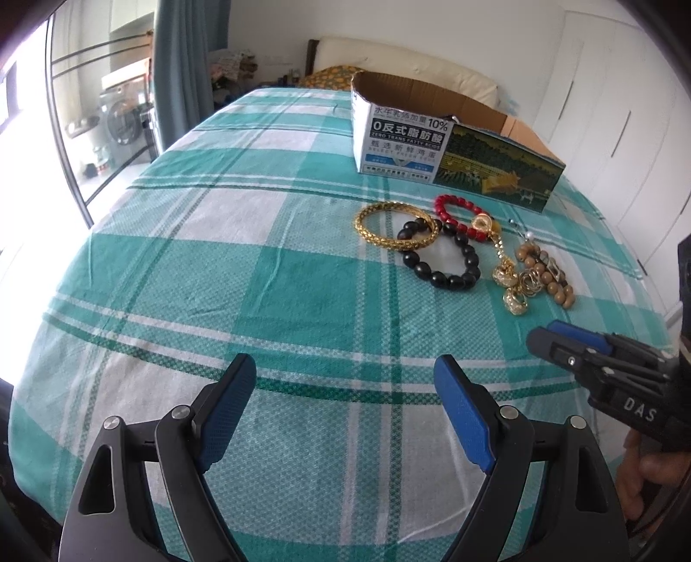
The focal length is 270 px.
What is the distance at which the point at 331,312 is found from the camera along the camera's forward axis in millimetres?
155

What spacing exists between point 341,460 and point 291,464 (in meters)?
0.023

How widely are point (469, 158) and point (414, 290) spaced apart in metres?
0.183

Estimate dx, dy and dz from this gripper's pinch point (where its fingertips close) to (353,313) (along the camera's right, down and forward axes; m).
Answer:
(0.006, -0.019, 0.026)

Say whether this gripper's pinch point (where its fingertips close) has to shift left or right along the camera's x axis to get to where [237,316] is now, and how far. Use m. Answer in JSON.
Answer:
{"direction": "left", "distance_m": 0.060}

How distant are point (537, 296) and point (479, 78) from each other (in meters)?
2.563

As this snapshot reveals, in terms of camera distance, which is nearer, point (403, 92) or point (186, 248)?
point (186, 248)

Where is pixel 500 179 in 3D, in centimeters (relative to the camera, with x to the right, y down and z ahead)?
(18.7, -12.8, 26.0)

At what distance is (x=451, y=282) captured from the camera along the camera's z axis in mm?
171

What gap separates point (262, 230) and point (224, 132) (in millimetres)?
257

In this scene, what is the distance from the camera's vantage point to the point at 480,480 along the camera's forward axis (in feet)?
0.322

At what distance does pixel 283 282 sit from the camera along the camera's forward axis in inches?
6.43

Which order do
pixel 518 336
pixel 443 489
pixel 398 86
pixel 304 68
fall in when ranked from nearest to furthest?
pixel 443 489 < pixel 518 336 < pixel 398 86 < pixel 304 68

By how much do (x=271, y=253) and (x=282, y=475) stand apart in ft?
0.448

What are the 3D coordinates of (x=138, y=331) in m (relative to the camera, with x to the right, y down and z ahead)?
(-0.123, 0.027, 0.125)

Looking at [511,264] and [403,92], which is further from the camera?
[403,92]

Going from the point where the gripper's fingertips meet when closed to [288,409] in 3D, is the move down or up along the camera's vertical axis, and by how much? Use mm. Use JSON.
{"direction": "down", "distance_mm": 24}

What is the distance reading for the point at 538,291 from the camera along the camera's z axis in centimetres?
18.6

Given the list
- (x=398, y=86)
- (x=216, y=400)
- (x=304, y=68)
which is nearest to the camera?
(x=216, y=400)

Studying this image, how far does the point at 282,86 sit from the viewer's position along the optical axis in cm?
187.8

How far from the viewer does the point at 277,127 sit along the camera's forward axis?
1.110ft

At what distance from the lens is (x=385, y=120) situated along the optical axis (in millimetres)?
220

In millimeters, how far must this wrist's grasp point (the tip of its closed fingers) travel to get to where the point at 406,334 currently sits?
43

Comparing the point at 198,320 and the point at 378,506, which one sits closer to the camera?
the point at 378,506

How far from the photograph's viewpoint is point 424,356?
144 millimetres

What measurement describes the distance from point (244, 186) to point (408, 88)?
1.035ft

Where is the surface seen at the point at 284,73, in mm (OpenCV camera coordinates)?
(-533, -1921, 1803)
